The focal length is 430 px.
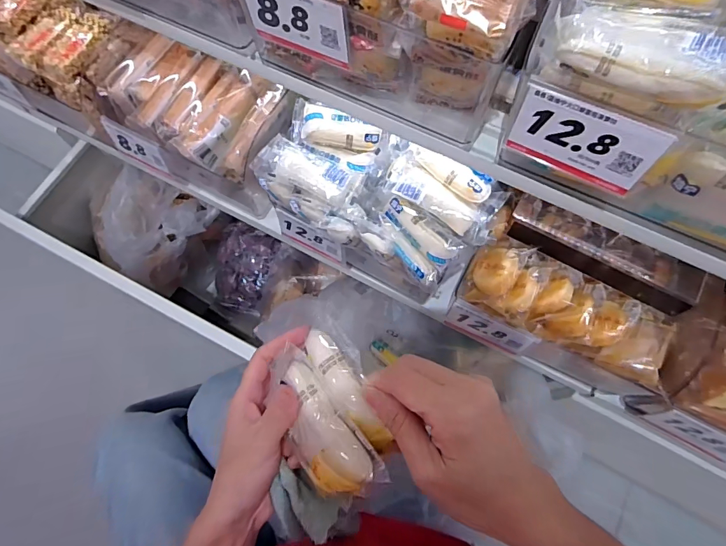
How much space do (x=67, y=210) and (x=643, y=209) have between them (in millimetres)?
920

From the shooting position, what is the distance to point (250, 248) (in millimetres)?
897

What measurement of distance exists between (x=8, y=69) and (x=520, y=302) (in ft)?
2.439

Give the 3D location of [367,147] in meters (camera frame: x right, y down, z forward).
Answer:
(0.005, -0.143, 0.488)

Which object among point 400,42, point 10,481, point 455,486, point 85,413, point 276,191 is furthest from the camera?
point 85,413

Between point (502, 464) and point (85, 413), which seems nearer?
point (502, 464)

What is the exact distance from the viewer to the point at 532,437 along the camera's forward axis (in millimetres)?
562

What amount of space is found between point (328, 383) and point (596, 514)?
851 mm

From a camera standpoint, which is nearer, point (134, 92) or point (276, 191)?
point (276, 191)

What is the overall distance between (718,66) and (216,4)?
40.5 cm

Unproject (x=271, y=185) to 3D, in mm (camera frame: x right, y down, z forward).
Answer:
(-104, -99, 488)

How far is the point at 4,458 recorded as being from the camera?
1184 millimetres

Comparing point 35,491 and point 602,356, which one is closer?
point 602,356

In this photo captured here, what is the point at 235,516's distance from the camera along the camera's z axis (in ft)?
1.028

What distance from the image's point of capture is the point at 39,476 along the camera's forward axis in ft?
4.061

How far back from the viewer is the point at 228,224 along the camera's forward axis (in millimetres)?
929

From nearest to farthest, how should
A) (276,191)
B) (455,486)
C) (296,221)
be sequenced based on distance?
(455,486) < (276,191) < (296,221)

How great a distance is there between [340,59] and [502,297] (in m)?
0.284

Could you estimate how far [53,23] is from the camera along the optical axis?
58.0 centimetres

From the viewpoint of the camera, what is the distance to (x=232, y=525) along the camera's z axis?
1.040 feet

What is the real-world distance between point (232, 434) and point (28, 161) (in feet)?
5.331

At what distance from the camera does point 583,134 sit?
0.301 m

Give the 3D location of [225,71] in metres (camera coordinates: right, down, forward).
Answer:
(-0.188, -0.274, 0.583)
